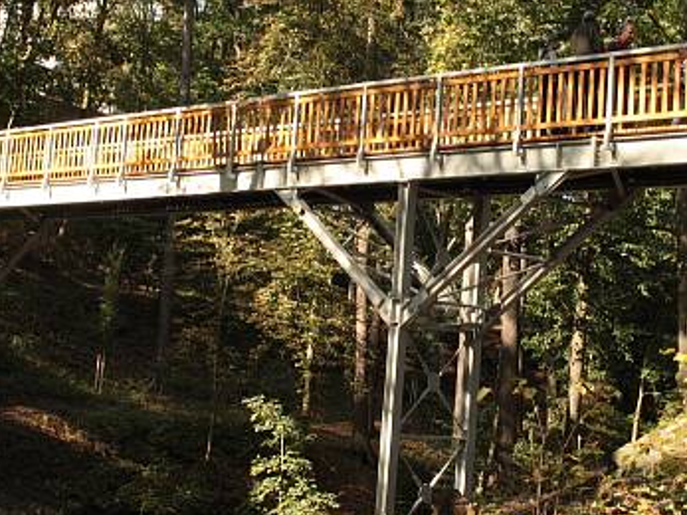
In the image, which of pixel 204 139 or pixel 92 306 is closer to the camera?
pixel 204 139

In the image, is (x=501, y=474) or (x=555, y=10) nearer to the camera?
(x=501, y=474)

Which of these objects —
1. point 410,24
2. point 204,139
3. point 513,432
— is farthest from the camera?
point 410,24

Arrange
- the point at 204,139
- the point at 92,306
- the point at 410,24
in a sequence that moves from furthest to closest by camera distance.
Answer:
the point at 92,306
the point at 410,24
the point at 204,139

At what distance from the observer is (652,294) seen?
2484 centimetres

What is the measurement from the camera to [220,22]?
3342 cm

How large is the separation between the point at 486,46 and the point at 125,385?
1262 centimetres

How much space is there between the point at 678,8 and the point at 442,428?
15.8m

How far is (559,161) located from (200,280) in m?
18.6

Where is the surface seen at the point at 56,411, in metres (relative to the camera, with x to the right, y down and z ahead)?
(-5.61, 2.99, 23.93)

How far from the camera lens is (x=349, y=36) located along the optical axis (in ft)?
80.7

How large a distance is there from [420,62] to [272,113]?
1083cm

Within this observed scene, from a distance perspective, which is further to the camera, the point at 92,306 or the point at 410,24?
the point at 92,306

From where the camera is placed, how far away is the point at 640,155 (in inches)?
429

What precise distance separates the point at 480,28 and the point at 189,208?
5.61 m

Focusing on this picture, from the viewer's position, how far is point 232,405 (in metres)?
25.7

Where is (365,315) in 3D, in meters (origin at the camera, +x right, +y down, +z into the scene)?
(0.44, 1.17, 24.45)

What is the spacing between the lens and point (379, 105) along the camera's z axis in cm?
1310

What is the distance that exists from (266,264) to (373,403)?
5861 millimetres

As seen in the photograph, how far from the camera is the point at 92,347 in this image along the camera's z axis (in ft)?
96.9

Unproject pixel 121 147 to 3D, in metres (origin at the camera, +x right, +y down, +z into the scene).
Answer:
(-2.99, -1.49, 16.37)

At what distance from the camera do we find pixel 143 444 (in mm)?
22718

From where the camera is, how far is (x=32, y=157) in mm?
17898
